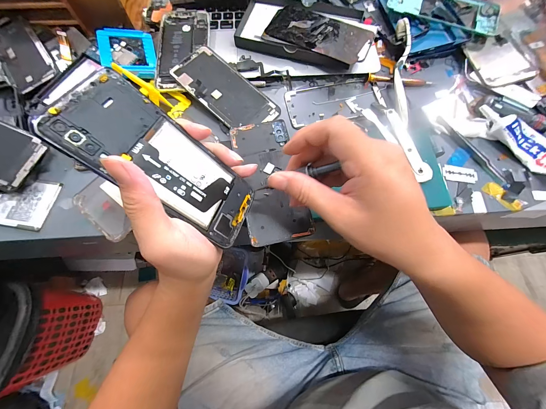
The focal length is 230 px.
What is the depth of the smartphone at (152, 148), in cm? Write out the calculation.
Edges: (48, 107), (240, 230)
Physical size across the line of sight ≈ 19.3 cm
Size in the image = √((240 - 48)² + (230 - 107)²) = 228 px
Distance = focal length × physical size / size in the image = 230 × 19.3 / 228 = 19.5 cm
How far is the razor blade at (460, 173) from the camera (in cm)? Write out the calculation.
Edges: (442, 171), (477, 177)
Physical size across the line of sight ≈ 4.6 cm
Size in the image = √((477 - 442)² + (177 - 171)²) = 36 px
Distance = focal length × physical size / size in the image = 230 × 4.6 / 36 = 29.4 cm
